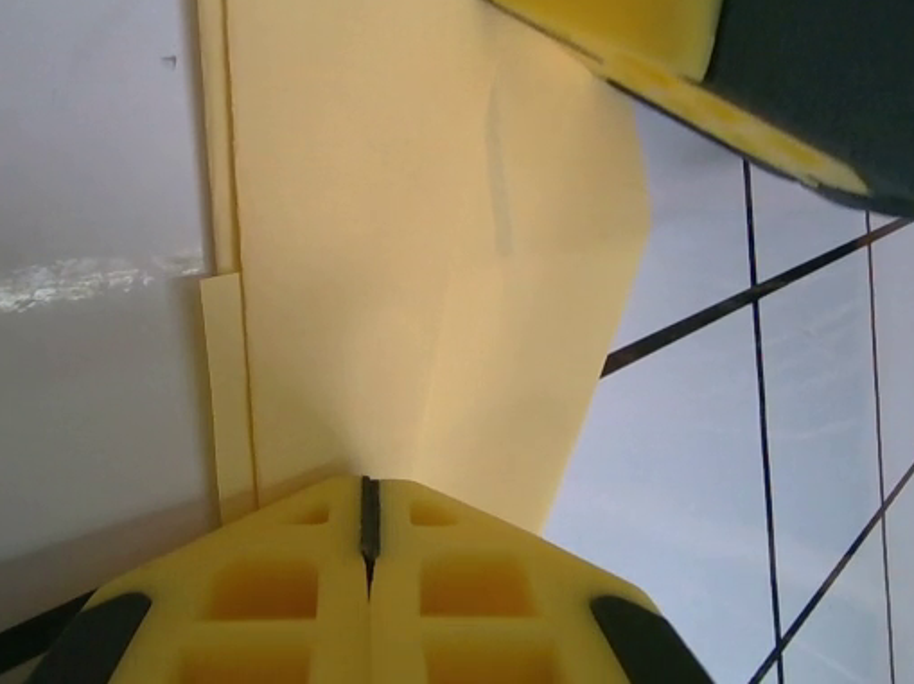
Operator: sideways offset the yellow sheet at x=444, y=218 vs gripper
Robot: right: 1.1 cm
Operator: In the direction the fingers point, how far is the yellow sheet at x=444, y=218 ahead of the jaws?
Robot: 3.2 cm
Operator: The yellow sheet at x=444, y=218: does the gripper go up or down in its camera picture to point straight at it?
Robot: up
